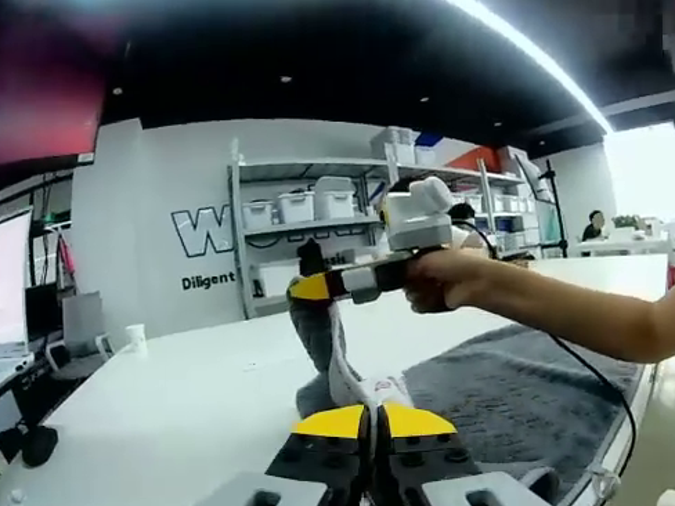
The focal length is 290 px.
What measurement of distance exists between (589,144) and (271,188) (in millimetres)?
5361

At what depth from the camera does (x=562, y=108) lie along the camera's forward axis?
3.09 metres

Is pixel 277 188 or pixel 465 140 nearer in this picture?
pixel 277 188

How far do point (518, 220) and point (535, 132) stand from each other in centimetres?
170.4

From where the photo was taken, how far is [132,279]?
221.9 centimetres

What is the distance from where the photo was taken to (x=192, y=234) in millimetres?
2547

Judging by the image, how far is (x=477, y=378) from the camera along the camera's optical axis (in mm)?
249

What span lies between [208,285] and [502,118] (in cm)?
439.9

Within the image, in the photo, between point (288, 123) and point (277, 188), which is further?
point (288, 123)

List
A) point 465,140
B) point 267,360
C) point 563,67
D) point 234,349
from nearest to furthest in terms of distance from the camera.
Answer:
point 267,360, point 234,349, point 563,67, point 465,140

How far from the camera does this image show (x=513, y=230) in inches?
151.49

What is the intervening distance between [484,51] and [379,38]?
3.774 feet

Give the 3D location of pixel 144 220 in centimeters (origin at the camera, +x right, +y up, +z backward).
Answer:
(-184.3, 34.3, -233.7)

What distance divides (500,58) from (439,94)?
2.949 feet

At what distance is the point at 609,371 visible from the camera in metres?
0.17

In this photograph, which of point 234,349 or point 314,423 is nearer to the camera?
point 314,423

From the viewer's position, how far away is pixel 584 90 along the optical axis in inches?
84.93

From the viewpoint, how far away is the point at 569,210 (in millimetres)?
4037

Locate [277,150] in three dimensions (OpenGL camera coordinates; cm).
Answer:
(-65.9, 110.6, -296.9)

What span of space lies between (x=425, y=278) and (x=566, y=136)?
5745 millimetres

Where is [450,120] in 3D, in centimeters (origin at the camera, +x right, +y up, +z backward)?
(151.2, 188.0, -357.5)

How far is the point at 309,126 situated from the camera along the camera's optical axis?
3.15 metres

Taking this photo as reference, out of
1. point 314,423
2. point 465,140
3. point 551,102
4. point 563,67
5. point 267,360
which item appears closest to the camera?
point 314,423
